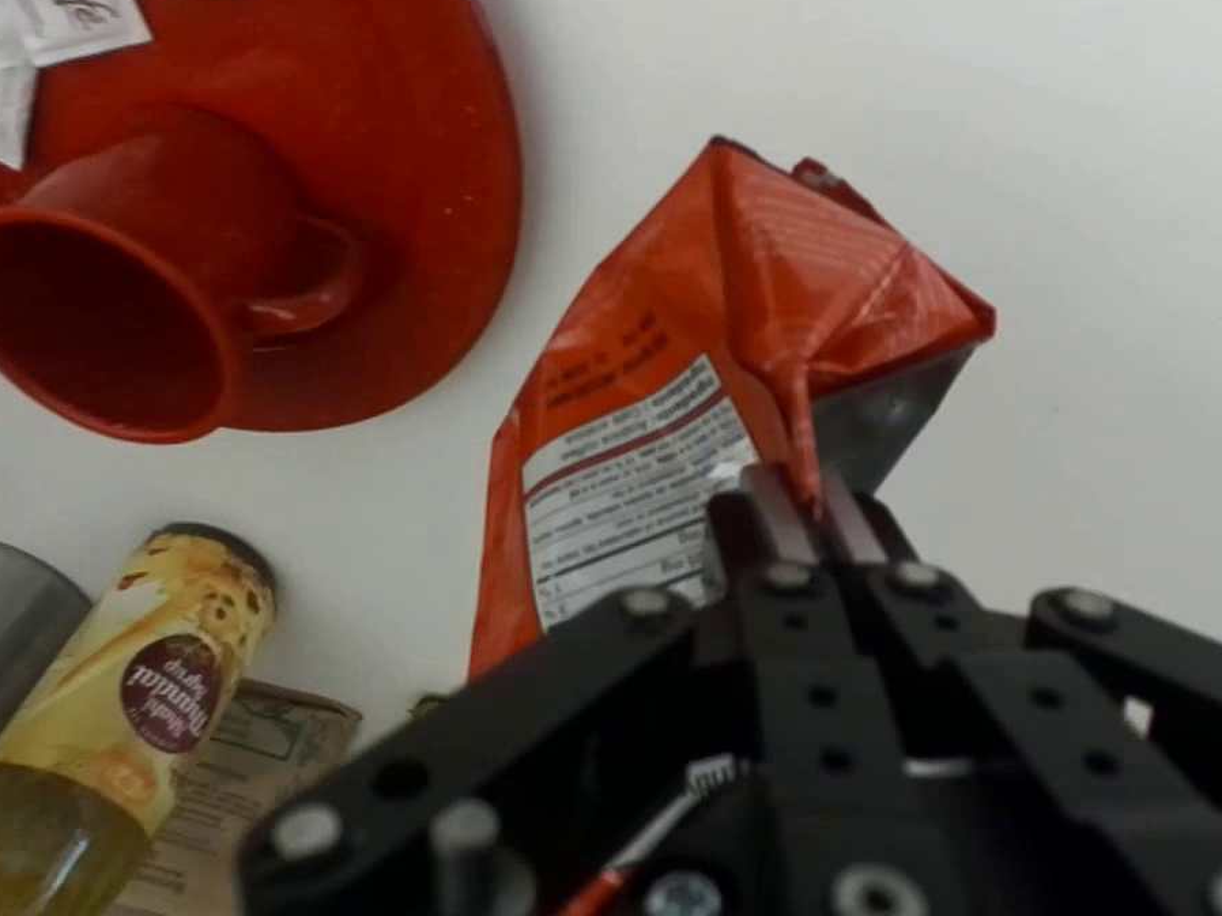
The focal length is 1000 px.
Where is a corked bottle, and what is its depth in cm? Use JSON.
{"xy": [72, 791], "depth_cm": 40.2}
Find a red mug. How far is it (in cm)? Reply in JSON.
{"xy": [157, 260], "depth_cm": 28.2}
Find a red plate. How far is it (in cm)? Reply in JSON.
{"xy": [332, 46], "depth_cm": 31.7}
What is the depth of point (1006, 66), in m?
0.290
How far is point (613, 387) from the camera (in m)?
0.184
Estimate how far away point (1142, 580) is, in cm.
40.5
